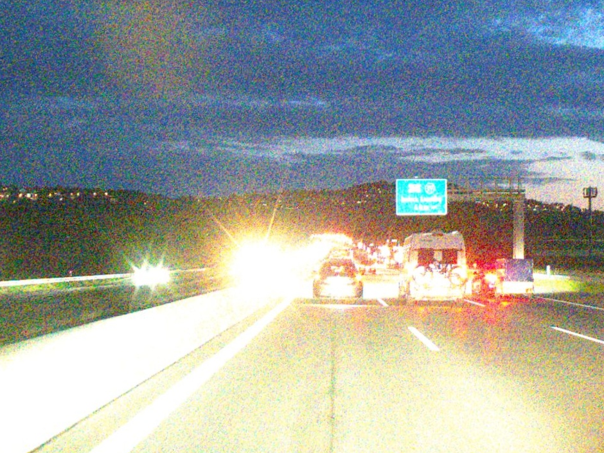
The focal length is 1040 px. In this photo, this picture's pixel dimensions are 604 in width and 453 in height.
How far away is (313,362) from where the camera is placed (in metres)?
15.9

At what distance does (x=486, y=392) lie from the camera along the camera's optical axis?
12297 millimetres

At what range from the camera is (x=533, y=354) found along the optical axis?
17679 millimetres

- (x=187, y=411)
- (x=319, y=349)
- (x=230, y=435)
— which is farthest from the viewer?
(x=319, y=349)

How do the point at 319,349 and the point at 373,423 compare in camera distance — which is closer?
the point at 373,423

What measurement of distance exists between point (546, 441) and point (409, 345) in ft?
34.1

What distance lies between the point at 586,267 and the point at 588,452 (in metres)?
51.9

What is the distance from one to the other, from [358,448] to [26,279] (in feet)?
243

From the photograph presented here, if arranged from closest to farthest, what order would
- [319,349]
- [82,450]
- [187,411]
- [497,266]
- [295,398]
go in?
[82,450] < [187,411] < [295,398] < [319,349] < [497,266]

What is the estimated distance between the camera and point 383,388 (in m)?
12.7

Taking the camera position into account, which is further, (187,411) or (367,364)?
(367,364)

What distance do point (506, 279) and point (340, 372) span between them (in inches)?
1066

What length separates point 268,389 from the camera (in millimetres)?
12477

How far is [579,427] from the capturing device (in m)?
9.65

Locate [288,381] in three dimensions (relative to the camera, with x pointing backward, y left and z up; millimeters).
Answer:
(-13238, 169, -1896)

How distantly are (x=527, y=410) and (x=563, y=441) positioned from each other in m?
1.83

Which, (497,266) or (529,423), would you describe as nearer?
(529,423)

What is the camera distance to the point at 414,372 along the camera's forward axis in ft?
47.6

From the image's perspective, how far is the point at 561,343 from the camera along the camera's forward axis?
791 inches

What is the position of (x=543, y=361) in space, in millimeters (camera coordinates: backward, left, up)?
(-16342, -3851, -2058)

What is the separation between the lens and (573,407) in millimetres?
11007

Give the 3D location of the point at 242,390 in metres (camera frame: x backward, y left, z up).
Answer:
(-12.41, 0.71, -1.87)

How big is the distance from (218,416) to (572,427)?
3427mm
